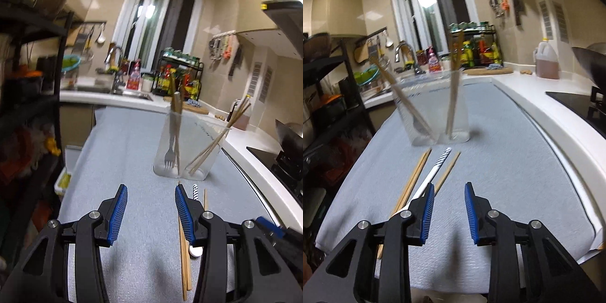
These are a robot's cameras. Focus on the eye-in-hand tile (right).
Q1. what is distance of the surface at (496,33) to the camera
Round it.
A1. Its depth is about 86 cm.

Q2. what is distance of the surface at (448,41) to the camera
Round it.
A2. Its depth is about 106 cm.

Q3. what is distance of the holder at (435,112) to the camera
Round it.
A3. Its depth is about 28 cm.

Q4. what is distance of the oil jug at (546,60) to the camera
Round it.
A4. Its depth is about 54 cm.

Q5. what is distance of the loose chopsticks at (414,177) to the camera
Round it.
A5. Its depth is about 24 cm.

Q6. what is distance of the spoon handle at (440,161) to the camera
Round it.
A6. Its depth is about 27 cm.

